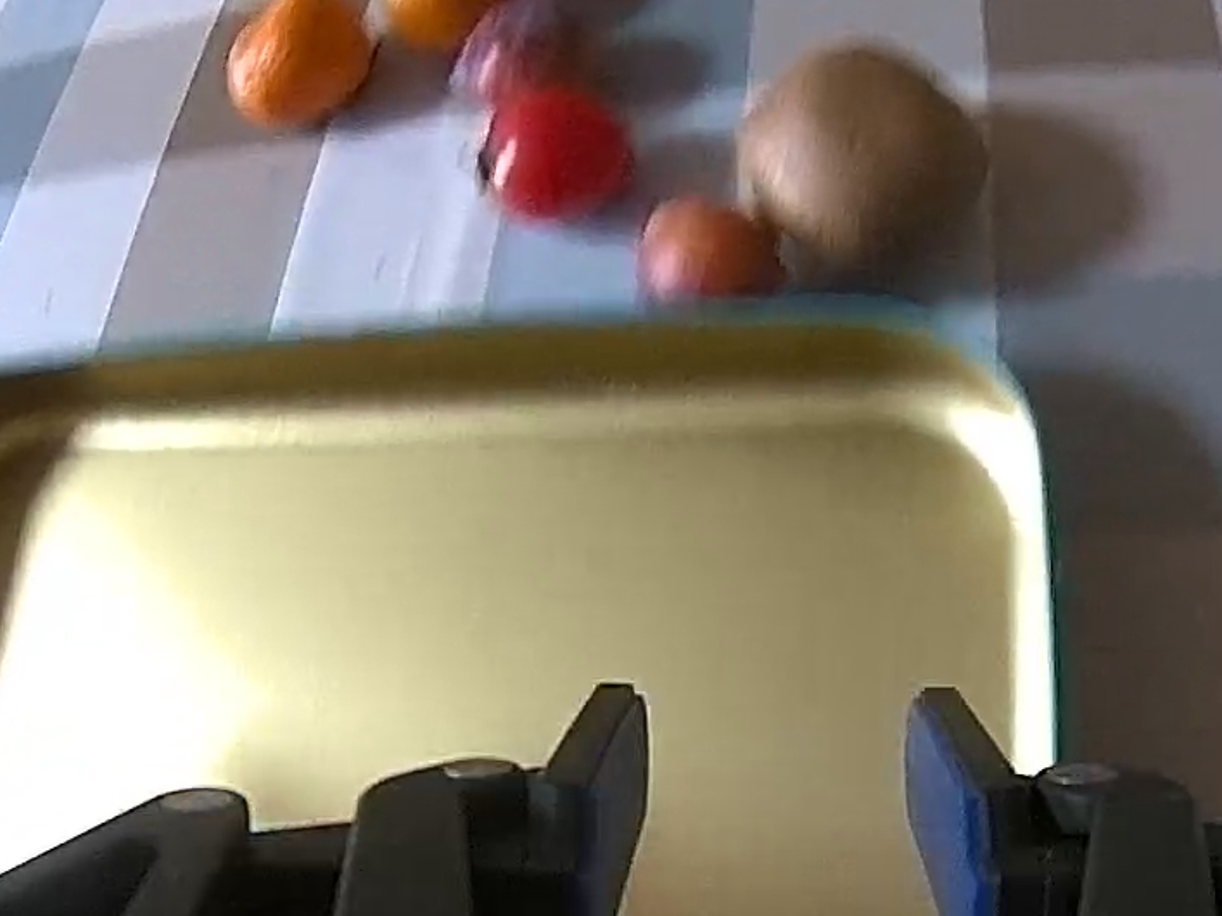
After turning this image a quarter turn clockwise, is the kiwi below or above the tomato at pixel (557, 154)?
below
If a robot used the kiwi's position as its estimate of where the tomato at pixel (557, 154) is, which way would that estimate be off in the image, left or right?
right
